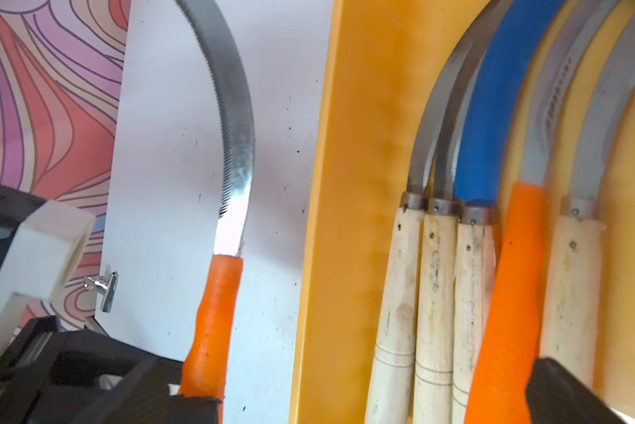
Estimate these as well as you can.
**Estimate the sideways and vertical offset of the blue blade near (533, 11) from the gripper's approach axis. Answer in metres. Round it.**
0.10 m to the right, then 0.07 m up

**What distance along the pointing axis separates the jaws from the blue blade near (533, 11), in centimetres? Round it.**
15 cm

